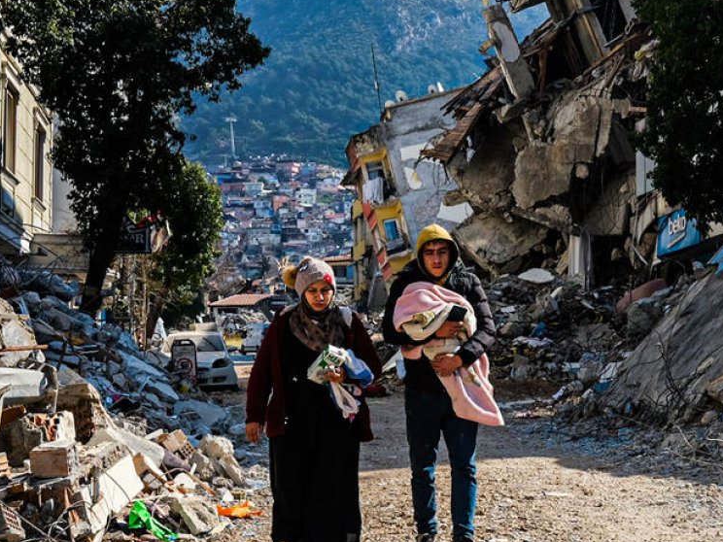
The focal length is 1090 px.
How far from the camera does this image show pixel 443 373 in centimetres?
562

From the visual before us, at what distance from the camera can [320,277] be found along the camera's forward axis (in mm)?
5739

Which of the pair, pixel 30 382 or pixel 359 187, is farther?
pixel 359 187

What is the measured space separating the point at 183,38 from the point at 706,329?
13.0 metres

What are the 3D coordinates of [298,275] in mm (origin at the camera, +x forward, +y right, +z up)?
(5911, -340, -24)

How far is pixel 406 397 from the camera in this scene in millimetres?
6025

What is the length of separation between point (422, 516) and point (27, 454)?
9.80 ft

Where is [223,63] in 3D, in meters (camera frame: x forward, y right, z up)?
(21.52, -2.72, 4.10)

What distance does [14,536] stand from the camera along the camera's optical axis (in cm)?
614

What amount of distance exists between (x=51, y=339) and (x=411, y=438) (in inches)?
344

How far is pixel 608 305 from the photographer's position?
918 inches

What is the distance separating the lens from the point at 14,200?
21.1 m

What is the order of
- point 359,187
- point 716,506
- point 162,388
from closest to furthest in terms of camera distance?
point 716,506, point 162,388, point 359,187

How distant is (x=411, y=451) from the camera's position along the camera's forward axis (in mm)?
5870

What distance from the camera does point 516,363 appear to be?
21831 mm

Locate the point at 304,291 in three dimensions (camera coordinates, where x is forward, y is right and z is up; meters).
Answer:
(5.83, -0.30, -0.11)

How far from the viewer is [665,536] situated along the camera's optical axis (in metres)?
6.11

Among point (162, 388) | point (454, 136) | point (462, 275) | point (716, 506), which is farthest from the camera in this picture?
point (454, 136)

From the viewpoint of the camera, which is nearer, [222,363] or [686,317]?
[686,317]

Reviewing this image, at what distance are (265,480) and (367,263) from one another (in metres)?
52.4

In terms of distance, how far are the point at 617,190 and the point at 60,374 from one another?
20.7 m

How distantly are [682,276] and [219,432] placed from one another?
9493mm

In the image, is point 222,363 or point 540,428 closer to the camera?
point 540,428
